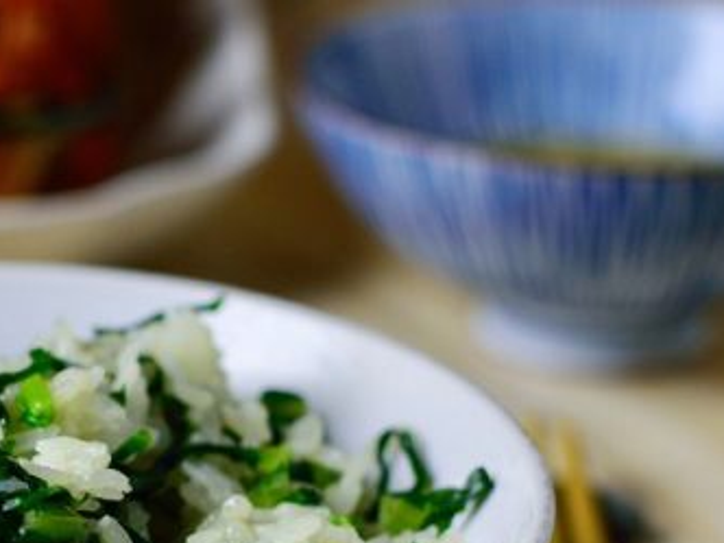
- approx. length of the bowl foot base at (592, 341): 0.041 metres.
- distance camera to the bowl foot base at (592, 341): 0.489 metres.
